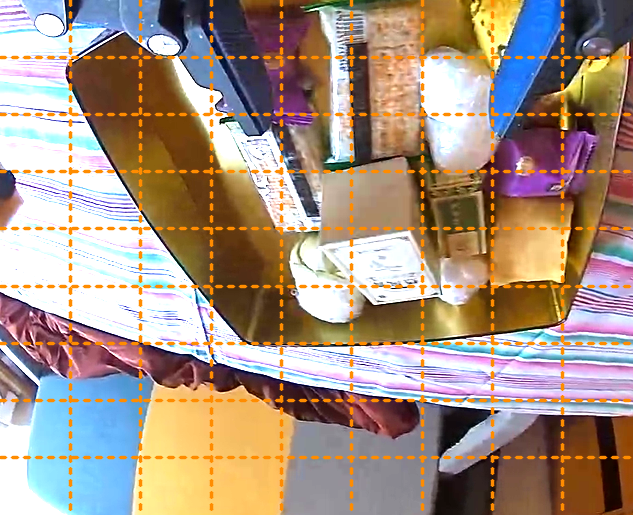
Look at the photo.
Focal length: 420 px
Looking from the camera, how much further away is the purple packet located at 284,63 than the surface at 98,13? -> 4.6 in.
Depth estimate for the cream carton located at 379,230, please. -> 8.4 in.
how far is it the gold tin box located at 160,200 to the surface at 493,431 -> 27.4 in.
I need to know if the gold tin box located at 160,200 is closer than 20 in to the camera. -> Yes.
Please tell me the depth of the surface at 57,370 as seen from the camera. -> 27.3 in.
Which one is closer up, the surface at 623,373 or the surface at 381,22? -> The surface at 381,22.
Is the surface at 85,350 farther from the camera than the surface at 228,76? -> Yes.
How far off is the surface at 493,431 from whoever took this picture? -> 27.0 in.
